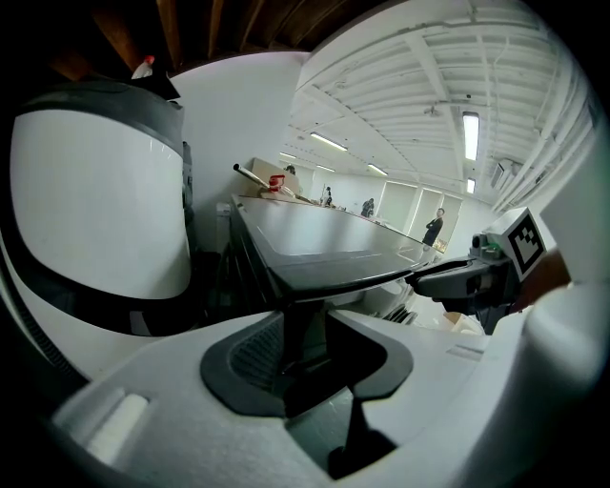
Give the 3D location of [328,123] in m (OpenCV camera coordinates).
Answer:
(0.558, -2.706, 2.750)

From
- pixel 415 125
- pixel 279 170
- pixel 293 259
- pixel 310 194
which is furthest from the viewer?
pixel 310 194

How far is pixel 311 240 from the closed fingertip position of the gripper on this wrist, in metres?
0.11

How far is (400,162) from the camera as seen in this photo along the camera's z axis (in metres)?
3.74

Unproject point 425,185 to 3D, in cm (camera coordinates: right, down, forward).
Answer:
(452.4, -207.5, 423.5)

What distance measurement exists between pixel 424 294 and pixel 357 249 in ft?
0.37

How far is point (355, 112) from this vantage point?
7.007 ft

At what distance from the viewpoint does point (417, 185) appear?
4.43m

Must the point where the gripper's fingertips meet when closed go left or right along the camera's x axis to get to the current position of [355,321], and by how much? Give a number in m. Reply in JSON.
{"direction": "right", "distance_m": 0.023}

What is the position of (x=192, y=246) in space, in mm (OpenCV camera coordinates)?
(-847, 41, 931)

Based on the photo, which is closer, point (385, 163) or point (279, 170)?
point (279, 170)

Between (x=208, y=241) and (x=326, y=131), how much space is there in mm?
3843

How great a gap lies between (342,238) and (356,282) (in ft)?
0.41

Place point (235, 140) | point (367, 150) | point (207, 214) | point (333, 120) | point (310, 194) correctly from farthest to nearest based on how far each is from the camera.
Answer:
point (310, 194)
point (367, 150)
point (333, 120)
point (207, 214)
point (235, 140)

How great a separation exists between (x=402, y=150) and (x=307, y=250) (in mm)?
4510

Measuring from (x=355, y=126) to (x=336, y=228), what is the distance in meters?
3.57

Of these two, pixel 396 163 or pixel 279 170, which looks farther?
pixel 396 163

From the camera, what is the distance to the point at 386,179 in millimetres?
5086

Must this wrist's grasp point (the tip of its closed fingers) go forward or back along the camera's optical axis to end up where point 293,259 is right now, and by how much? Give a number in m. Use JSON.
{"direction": "forward", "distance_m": 0.034}

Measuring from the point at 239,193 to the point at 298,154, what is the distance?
4773 millimetres

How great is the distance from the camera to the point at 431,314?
1.76 metres

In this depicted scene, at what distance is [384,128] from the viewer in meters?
2.33

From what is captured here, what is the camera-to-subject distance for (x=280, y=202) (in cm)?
55.1

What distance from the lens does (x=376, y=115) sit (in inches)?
79.49

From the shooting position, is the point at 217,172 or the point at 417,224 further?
the point at 417,224

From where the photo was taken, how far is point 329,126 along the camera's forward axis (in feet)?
9.68

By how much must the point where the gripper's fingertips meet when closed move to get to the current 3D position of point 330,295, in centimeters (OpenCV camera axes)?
(1.4, -0.6, 0.8)
